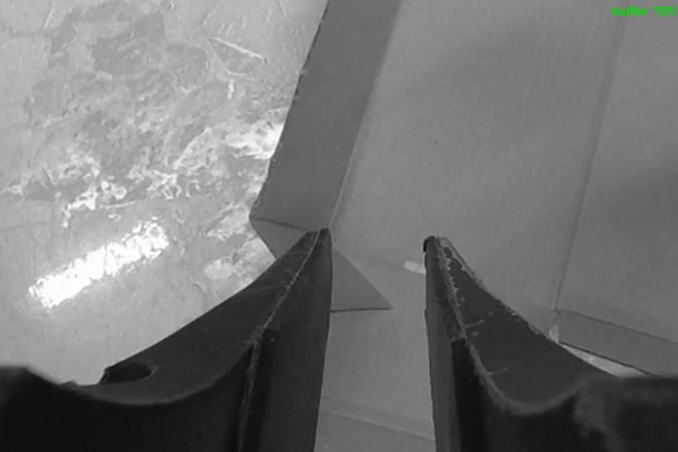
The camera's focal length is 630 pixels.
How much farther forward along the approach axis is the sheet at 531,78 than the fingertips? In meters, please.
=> 0.107 metres.
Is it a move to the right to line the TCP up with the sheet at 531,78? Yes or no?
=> Yes.
